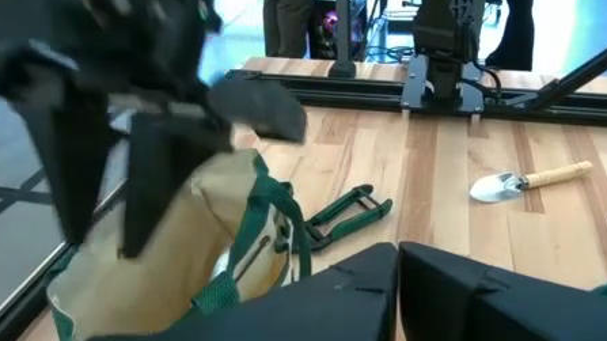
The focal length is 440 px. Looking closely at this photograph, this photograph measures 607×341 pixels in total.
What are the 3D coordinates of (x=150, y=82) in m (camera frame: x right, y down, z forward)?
(-0.077, -0.045, 0.238)

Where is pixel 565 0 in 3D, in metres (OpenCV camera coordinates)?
(2.204, -1.435, 3.496)

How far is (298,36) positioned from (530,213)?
2051 millimetres

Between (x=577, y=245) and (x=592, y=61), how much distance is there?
0.289 meters

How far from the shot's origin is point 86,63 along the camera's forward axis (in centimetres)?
22.6

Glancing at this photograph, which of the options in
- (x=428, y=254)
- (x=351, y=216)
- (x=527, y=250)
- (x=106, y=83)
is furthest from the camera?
(x=351, y=216)

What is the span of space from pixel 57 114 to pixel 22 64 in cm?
3.1

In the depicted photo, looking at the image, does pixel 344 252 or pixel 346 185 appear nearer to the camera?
pixel 344 252

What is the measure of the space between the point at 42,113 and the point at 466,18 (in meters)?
0.543

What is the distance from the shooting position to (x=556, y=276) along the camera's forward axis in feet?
1.334

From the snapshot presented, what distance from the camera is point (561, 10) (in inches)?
130.81

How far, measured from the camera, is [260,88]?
8.90 inches

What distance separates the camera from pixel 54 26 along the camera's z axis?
20.7cm

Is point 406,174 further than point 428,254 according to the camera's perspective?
Yes

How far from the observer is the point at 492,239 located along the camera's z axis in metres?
0.458

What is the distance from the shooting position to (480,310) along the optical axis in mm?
59

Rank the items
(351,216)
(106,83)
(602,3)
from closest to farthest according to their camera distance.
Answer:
(106,83) → (351,216) → (602,3)

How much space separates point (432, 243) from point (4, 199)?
6.853 feet

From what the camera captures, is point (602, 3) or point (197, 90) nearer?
point (197, 90)

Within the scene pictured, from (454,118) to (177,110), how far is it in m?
0.522

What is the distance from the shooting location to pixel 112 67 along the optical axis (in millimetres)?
230

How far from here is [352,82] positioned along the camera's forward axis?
76.0 cm

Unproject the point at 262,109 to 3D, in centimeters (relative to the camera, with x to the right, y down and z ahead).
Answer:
(-1.9, -3.0, 22.2)
